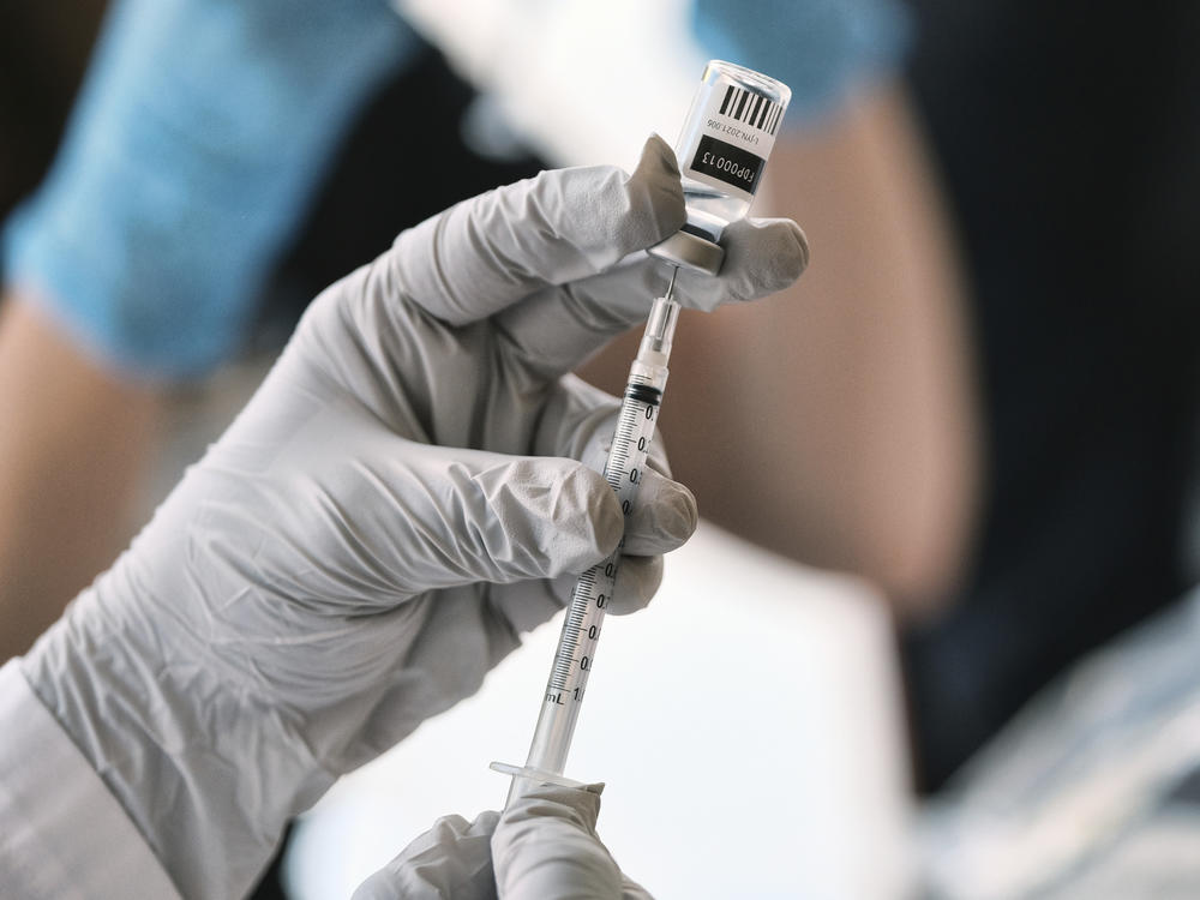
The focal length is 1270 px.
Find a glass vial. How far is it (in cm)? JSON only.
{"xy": [723, 156], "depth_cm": 22.6}
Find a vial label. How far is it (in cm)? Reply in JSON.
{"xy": [733, 139], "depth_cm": 22.5}
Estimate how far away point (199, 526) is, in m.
0.26
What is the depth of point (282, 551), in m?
0.25
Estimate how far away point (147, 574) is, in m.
0.26
